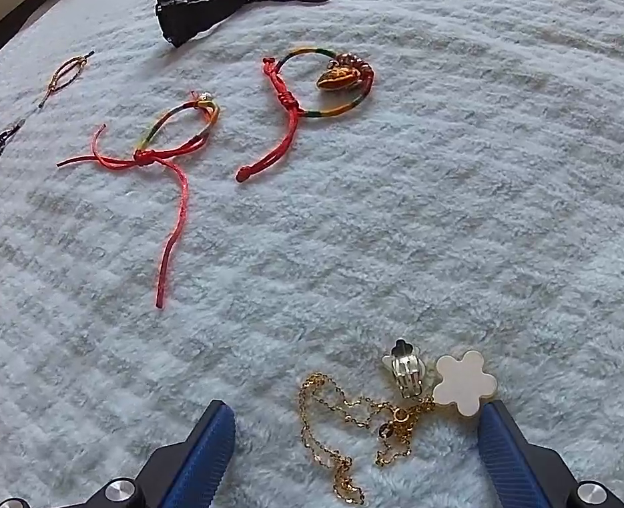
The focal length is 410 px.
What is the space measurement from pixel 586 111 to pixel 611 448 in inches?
5.92

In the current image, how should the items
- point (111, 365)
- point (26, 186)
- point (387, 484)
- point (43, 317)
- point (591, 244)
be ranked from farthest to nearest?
1. point (26, 186)
2. point (43, 317)
3. point (111, 365)
4. point (591, 244)
5. point (387, 484)

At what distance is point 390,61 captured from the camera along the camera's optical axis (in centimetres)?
20.0

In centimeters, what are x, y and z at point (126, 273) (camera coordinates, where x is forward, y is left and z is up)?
(16.3, 7.9, -0.6)

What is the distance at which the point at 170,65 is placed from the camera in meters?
0.261

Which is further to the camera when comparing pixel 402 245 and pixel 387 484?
pixel 402 245

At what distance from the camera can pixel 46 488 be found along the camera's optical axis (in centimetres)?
12.1

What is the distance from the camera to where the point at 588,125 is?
151 millimetres

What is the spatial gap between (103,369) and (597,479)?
6.89 inches

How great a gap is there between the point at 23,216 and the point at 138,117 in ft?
0.323

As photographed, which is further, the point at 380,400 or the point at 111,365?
the point at 111,365

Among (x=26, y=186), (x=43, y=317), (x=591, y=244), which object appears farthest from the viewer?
(x=26, y=186)

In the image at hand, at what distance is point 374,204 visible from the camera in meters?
0.150

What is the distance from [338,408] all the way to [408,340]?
1.16 inches

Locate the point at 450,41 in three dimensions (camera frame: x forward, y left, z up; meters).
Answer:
(0.198, -0.072, 0.121)

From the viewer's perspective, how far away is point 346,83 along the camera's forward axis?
0.186 meters

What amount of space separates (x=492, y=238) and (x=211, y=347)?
0.340 ft

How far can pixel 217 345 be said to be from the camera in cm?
13.4

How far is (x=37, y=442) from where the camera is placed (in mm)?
133

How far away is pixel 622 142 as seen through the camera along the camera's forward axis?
5.61 inches

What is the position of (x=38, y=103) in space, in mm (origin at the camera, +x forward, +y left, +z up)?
(331, 281, 163)

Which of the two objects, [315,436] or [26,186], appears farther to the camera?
[26,186]

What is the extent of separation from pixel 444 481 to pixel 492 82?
0.177 metres
